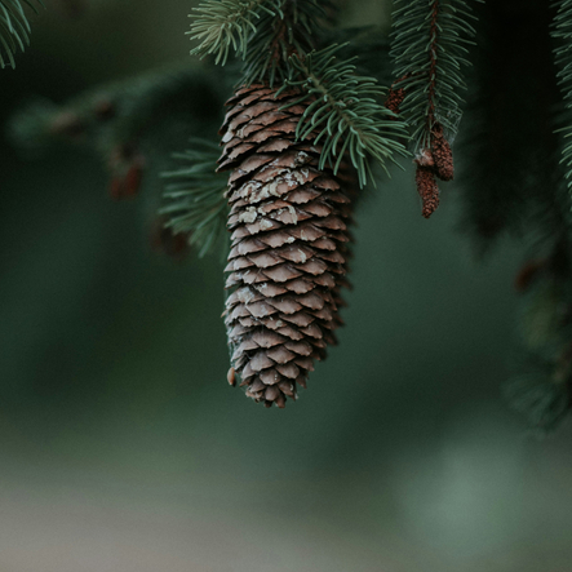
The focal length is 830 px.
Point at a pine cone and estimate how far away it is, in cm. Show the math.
Position in the image: (280, 245)
Endpoints: (276, 94), (286, 403)
Size in pixels = √((286 - 276)² + (403 - 94)²) = 309 px
Actual size ≈ 11.3 cm
Distance = focal length · actual size / size in pixels = 830 · 11.3 / 309 = 30.4 cm
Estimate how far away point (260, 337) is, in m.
0.301
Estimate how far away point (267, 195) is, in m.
0.302
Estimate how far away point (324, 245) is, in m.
0.307
